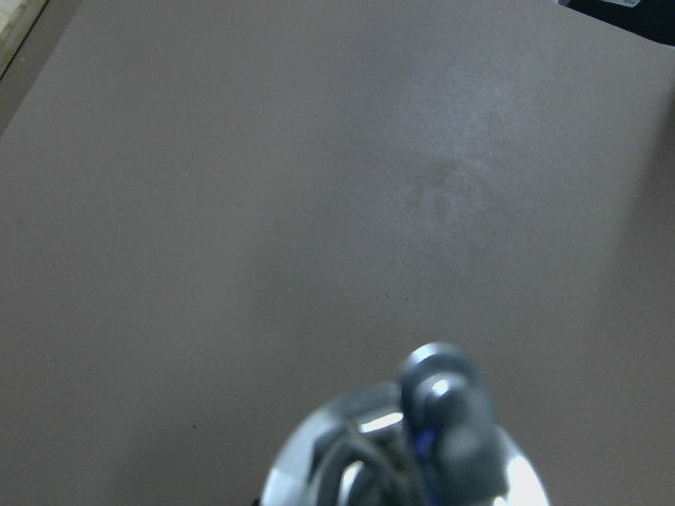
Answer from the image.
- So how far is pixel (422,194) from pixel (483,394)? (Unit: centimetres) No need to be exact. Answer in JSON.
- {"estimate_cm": 12}
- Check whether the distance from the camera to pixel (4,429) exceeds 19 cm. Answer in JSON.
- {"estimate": true}
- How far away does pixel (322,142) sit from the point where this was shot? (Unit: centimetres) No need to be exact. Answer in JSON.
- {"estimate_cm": 31}
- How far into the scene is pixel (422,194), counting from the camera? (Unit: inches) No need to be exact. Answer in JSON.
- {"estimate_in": 12}
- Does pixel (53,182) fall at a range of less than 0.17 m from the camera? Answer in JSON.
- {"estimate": false}
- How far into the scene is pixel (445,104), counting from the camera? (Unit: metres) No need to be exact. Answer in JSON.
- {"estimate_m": 0.31}
